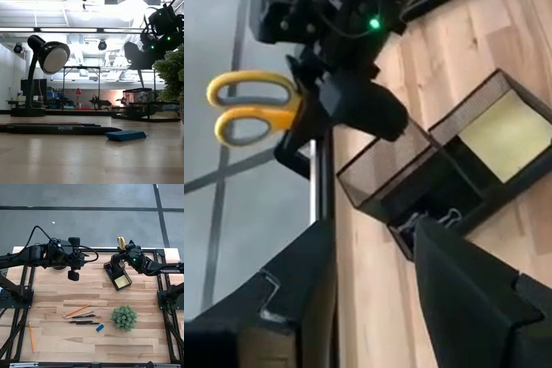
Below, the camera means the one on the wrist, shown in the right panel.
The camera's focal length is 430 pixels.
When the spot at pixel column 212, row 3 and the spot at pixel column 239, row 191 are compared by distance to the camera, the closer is the spot at pixel column 239, row 191.
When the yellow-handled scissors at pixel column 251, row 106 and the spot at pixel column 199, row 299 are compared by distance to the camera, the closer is the yellow-handled scissors at pixel column 251, row 106.
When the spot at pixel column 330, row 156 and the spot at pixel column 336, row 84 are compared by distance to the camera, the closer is the spot at pixel column 336, row 84.
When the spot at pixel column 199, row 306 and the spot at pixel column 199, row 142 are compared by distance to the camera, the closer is the spot at pixel column 199, row 306.
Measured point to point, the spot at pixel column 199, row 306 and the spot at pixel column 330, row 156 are 1.7 m apart.
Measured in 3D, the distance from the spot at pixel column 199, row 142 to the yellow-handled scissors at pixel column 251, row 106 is 2.4 m.
